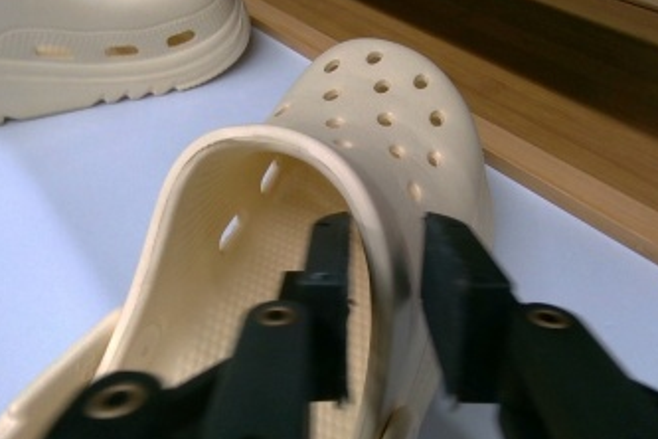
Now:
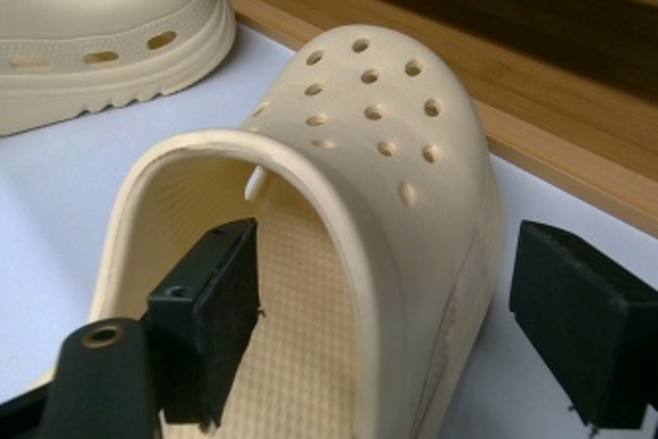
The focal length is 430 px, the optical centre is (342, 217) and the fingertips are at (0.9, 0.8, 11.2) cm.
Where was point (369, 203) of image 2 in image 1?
[385, 196]
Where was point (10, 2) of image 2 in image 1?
out of view
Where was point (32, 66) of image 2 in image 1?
[55, 55]
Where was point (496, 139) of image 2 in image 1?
[491, 151]
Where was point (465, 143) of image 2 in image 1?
[464, 151]
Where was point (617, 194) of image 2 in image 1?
[596, 207]
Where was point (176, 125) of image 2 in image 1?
[190, 119]
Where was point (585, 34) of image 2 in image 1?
[575, 60]
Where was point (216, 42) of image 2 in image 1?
[231, 43]
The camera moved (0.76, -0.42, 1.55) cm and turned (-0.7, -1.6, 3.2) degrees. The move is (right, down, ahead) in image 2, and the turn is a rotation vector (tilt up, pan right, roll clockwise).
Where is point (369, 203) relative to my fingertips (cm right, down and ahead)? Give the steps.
Match in image 1: (385, 196)
Lens distortion: small
Without the rotation = (385, 196) rotated by (0.7, 1.6, -3.2) degrees = (396, 188)
Parallax in x = 396 − 369 = 27 px
Pixels from centre = 396 − 342 = 54 px
Depth = (focal length × move right − pixels from centre × move ahead) ÷ parallax = (430 × 0.76 − 54 × 1.55) ÷ 27 = (326.8 − 83.7) ÷ 27 = 243.1 ÷ 27 = 9.0 cm
Right of the camera = (x − centre x) × depth ÷ focal length = (369 − 342) × 9.0 ÷ 430 = 0.6 cm
Down from the camera = (y − centre y) × depth ÷ focal length = (203 − 217) × 9.0 ÷ 430 = -0.3 cm
From the fingertips = (right, down, depth) − fingertips = (0.6, -0.3, 9.0) − (0.9, 0.8, 11.2) = (-0.3, -1.1, -2.2) cm
Between the fingers? maybe
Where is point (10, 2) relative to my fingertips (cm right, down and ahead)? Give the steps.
Match in image 1: out of view, so can't triangulate
Depth by eye ≈ 22.0 cm
Right of the camera ≈ -17.1 cm
Down from the camera ≈ -11.1 cm
From the fingertips = (right, down, depth) − fingertips = (-17.1, -11.1, 22.0) − (0.9, 0.8, 11.2) = (-18.0, -11.9, 10.8) cm
Between the fingers? no
